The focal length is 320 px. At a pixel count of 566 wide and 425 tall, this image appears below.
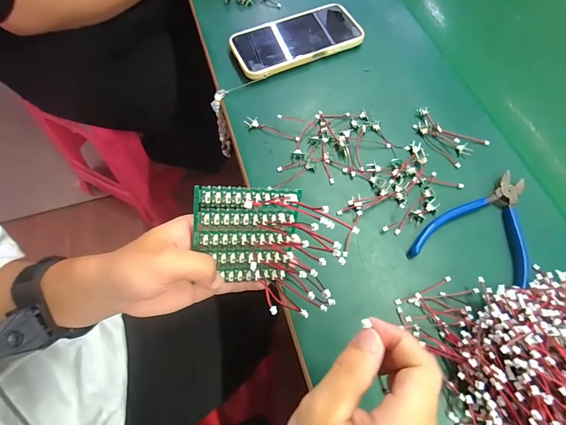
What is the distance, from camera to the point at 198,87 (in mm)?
564

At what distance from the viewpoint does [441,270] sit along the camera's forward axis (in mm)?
311

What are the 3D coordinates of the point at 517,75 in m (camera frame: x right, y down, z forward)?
(0.630, -0.370, 0.860)

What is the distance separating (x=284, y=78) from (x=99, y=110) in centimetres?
40.9

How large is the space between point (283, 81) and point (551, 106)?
855 mm

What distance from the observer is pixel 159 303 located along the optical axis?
26.6 cm

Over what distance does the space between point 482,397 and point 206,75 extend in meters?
0.552

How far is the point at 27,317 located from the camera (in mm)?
247

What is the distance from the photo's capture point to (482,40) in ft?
2.775

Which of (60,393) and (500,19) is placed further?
(500,19)

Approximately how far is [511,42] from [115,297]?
104.3cm

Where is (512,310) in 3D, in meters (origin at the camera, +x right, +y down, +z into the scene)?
(0.186, 0.079, 0.264)

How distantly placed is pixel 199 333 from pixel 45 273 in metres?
0.266

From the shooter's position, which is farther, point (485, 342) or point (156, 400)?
point (156, 400)

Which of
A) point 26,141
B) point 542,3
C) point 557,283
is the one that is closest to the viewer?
point 557,283

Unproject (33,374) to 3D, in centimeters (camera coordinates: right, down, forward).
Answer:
(-27.6, 17.8, 35.6)

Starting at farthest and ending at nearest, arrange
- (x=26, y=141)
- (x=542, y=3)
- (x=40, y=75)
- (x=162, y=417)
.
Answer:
1. (x=26, y=141)
2. (x=542, y=3)
3. (x=40, y=75)
4. (x=162, y=417)

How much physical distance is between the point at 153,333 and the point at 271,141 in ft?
1.075

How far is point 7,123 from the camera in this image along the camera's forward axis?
1445 mm

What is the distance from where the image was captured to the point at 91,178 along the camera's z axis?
0.970 metres

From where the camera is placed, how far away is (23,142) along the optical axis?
4.898 ft

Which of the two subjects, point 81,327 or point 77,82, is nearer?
point 81,327

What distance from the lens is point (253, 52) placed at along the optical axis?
16.00 inches
